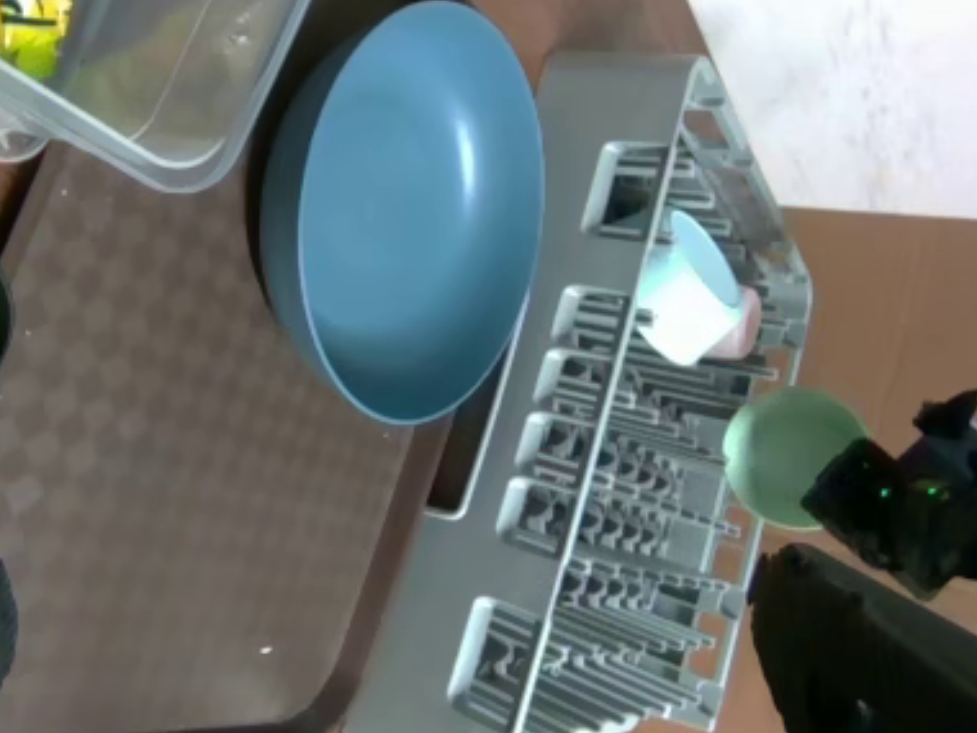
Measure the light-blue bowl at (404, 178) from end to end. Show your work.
Real size: about 19.6 cm
Edge pixels: (401, 11), (401, 423)
Size in the image = 423 - 11 = 412 px
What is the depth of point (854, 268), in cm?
100.6
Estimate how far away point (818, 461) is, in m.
0.612
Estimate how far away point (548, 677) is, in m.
0.614
